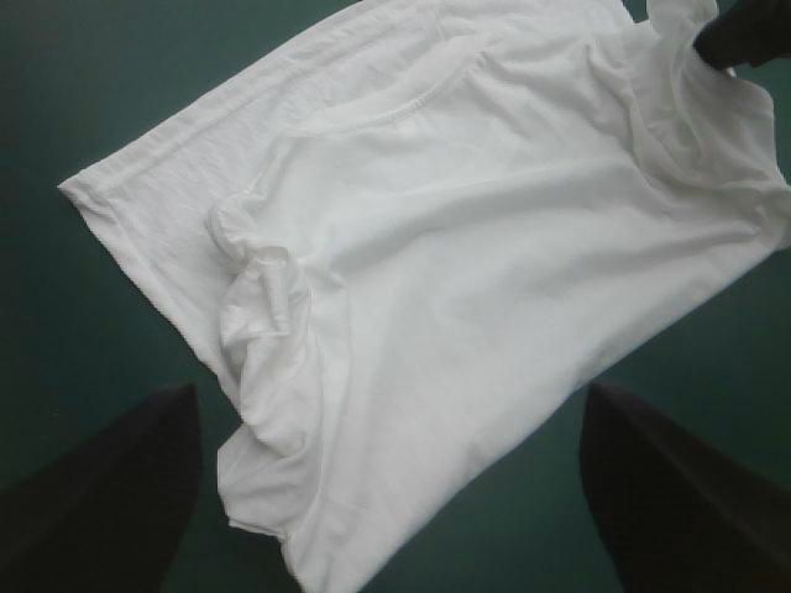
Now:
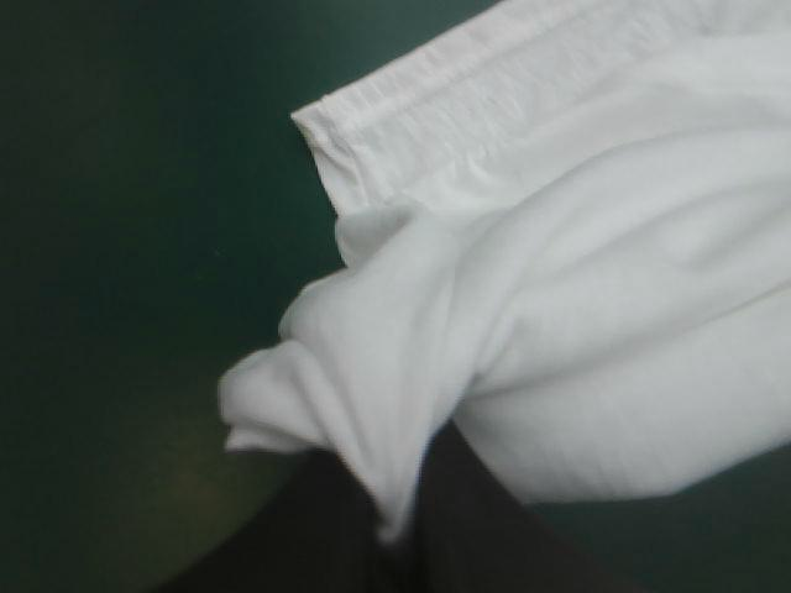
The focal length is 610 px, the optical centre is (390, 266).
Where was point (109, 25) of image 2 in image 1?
out of view
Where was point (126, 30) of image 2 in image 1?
out of view
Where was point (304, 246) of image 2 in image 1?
[125, 386]
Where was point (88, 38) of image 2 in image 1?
out of view
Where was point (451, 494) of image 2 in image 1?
on the gripper
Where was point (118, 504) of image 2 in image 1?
out of view
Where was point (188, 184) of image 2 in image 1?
[19, 365]
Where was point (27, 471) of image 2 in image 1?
out of view
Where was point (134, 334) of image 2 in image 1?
out of view
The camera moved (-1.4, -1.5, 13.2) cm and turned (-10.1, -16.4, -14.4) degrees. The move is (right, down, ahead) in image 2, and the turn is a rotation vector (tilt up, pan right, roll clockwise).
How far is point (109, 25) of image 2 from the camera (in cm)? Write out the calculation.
In image 1: out of view, so can't triangulate
Estimated depth: about 29.9 cm
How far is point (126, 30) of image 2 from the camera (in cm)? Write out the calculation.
In image 1: out of view, so can't triangulate
Estimated depth: about 29.7 cm
